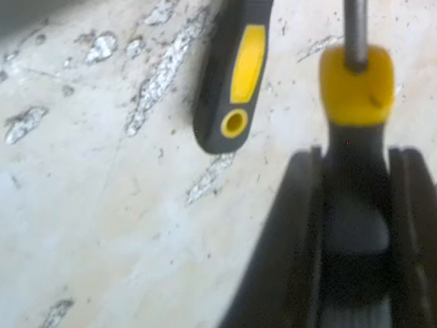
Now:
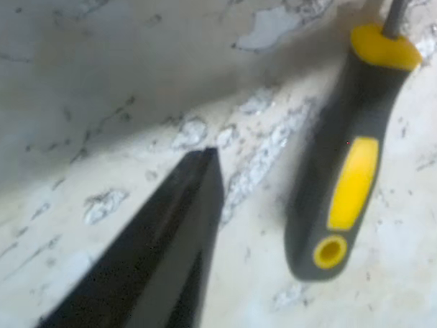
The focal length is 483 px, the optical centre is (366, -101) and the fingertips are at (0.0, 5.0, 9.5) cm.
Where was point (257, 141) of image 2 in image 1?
[162, 49]
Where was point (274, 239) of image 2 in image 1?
[184, 137]
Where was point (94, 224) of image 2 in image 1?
[15, 143]
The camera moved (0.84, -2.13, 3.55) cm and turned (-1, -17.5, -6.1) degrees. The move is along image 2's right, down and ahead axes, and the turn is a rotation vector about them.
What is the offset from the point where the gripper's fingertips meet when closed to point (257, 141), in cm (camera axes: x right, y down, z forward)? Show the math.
Match in image 1: (162, 49)
Lens distortion: small
Without the rotation = (162, 49) rotated by (1, 17.5, 6.1) degrees = (308, 15)
Shift in y = 15 - 141 = -126 px
Pixels from centre = 15 - (-101) = 116 px
Depth = (focal length * move down - pixels from centre * move ahead) / shift = (483 * (-2.13) - 116 * 3.55) / (-126) = (-1028.79 - 411.8) / (-126) = -1440.59 / (-126) = 11.4 cm
Right of the camera ~ -2.6 cm
Down from the camera ~ 5.4 cm
Offset = (right, down, depth) - fingertips = (-2.6, 5.4, 11.4) - (0.0, 5.0, 9.5) = (-2.6, 0.4, 1.9) cm
Between the fingers? no
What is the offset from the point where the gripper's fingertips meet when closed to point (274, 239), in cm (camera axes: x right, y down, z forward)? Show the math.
Match in image 1: (184, 137)
Lens distortion: small
Without the rotation = (184, 137) rotated by (1, 17.5, 6.1) degrees = (319, 99)
Shift in y = 99 - 239 = -140 px
Pixels from centre = 99 - (-101) = 200 px
Depth = (focal length * move down - pixels from centre * move ahead) / shift = (483 * (-2.13) - 200 * 3.55) / (-140) = (-1028.79 - 710) / (-140) = -1738.79 / (-140) = 12.4 cm
Right of the camera ~ -2.4 cm
Down from the camera ~ 8.2 cm
Offset = (right, down, depth) - fingertips = (-2.4, 8.2, 12.4) - (0.0, 5.0, 9.5) = (-2.4, 3.2, 2.9) cm
Between the fingers? no
